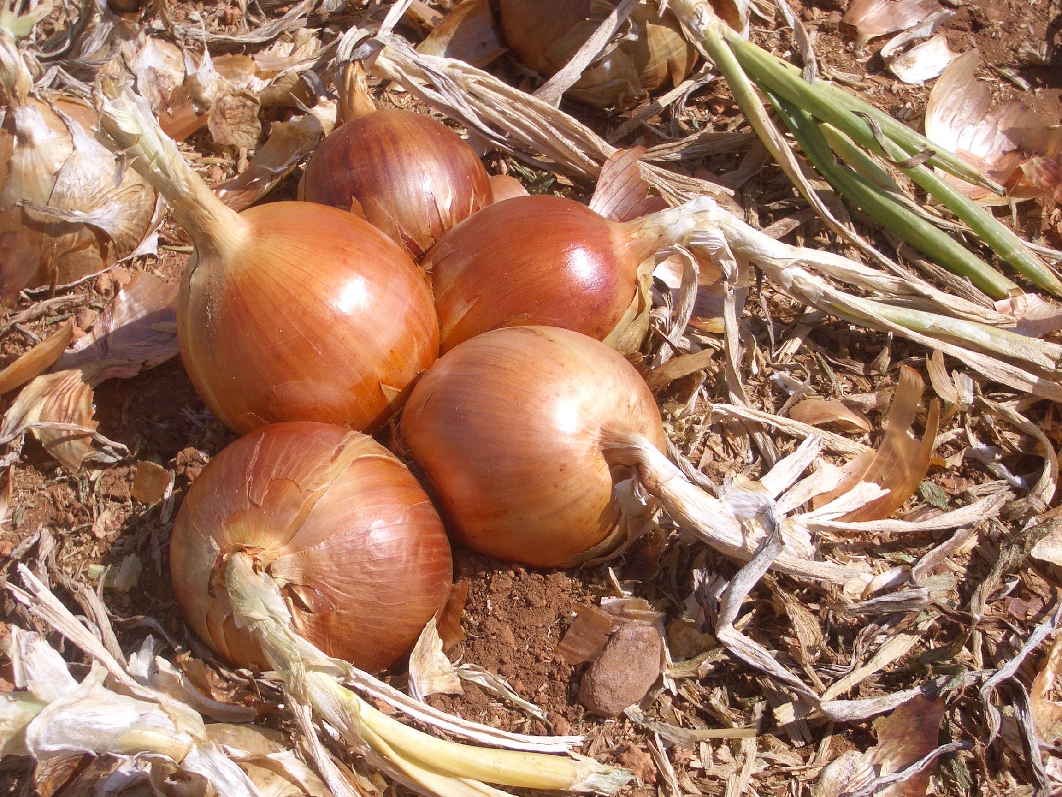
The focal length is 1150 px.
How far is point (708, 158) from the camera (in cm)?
47.6
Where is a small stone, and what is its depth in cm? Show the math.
Location: (622, 670)
Edge pixels: (592, 711), (653, 628)
Size in pixels = sqrt((653 - 592)^2 + (711 - 628)^2) = 103 px
True size: about 2.9 cm
Distance = focal length * true size / size in pixels = 1150 * 2.9 / 103 = 32.4 cm
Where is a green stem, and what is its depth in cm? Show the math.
Location: (844, 110)
Edge pixels: (728, 42), (1001, 193)
Size in pixels = sqrt((1001 - 728)^2 + (193 - 42)^2) = 312 px
True size: about 11.7 cm
Distance = focal length * true size / size in pixels = 1150 * 11.7 / 312 = 43.1 cm
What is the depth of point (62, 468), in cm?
36.8
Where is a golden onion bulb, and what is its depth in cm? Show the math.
Location: (284, 298)
Edge pixels: (99, 97), (398, 406)
Size in pixels = sqrt((398 - 99)^2 + (406 - 97)^2) = 430 px
True size: about 12.0 cm
Distance = focal length * true size / size in pixels = 1150 * 12.0 / 430 = 32.1 cm
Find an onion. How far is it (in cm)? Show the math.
Location: (565, 455)
Edge pixels: (412, 394), (852, 576)
Size in pixels = sqrt((852 - 412)^2 + (576 - 394)^2) = 476 px
True size: about 13.3 cm
Distance = focal length * true size / size in pixels = 1150 * 13.3 / 476 = 32.1 cm
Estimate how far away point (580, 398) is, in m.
0.318
